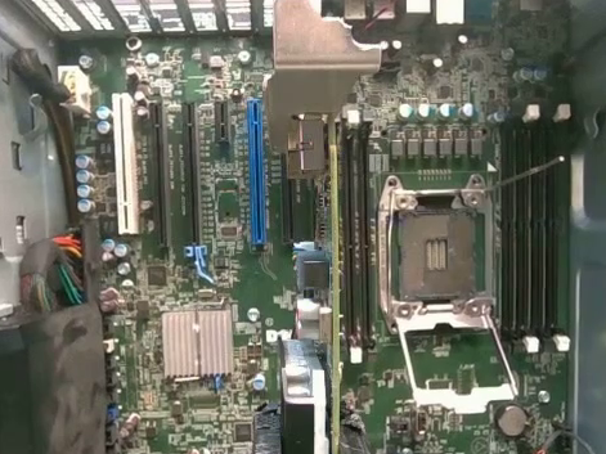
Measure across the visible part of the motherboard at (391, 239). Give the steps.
Actual size ~ 30.4 cm
Edges: (103, 266), (566, 223)
Size in pixels = sqrt((566 - 103)**2 + (266 - 223)**2) = 465 px
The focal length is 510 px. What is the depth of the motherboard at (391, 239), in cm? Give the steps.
Depth = focal length * actual size / size in pixels = 510 * 30.4 / 465 = 33.3 cm
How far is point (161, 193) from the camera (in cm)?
32.3
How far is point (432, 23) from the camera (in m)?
0.306
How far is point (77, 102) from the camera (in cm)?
30.0
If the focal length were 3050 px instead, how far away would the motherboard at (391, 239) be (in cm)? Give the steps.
Depth = focal length * actual size / size in pixels = 3050 * 30.4 / 465 = 199.4 cm
